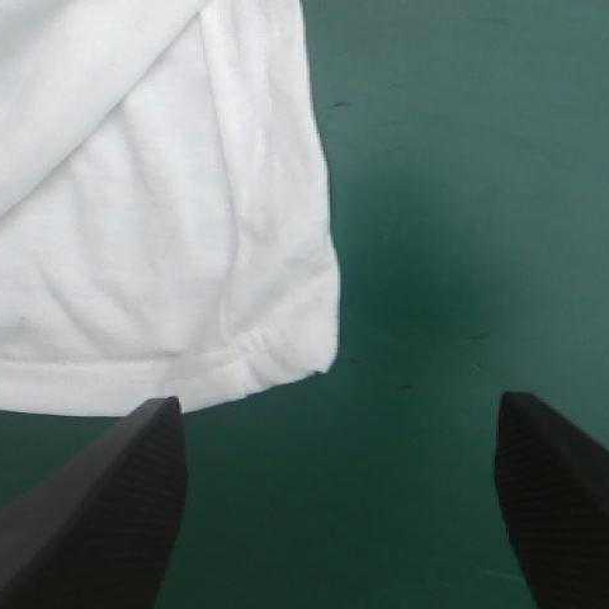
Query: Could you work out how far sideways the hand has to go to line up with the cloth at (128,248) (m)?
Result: Left by 0.071 m.
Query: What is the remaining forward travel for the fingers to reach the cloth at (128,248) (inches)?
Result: 4.2 in.
